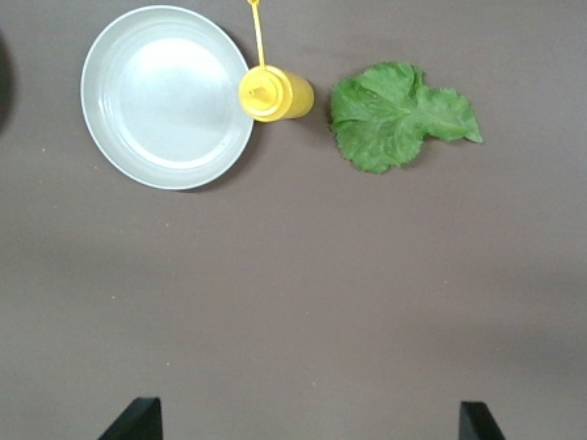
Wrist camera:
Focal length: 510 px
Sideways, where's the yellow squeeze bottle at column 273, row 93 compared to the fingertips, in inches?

1.9 in left.

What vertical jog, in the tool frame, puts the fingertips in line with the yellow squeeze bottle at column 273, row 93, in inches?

5.5 in up.

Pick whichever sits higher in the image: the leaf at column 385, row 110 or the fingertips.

The leaf at column 385, row 110.

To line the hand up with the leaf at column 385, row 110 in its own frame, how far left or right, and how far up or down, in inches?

2.2 in right / 5.6 in up.

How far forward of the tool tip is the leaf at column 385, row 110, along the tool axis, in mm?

414 mm.

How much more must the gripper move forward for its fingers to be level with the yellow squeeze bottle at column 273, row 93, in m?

0.282 m.

